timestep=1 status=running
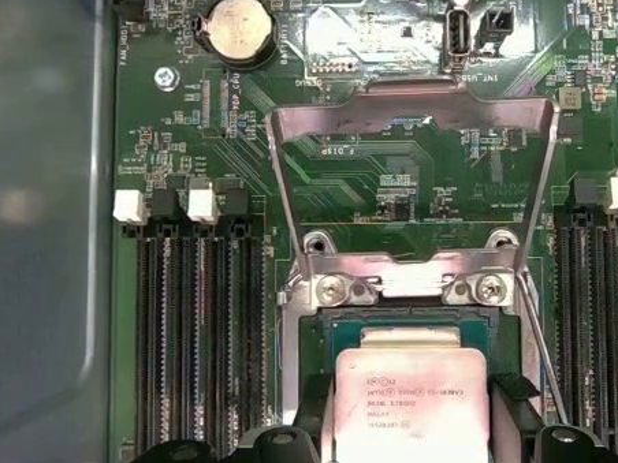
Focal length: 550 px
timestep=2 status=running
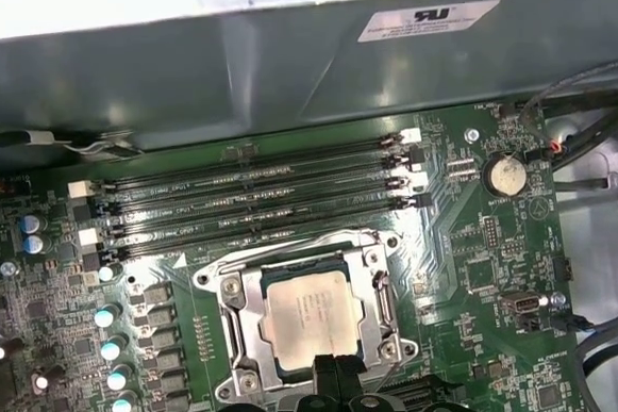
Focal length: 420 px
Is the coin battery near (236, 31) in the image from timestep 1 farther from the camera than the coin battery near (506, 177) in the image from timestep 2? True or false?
false
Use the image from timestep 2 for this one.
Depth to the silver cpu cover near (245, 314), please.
about 0.197 metres
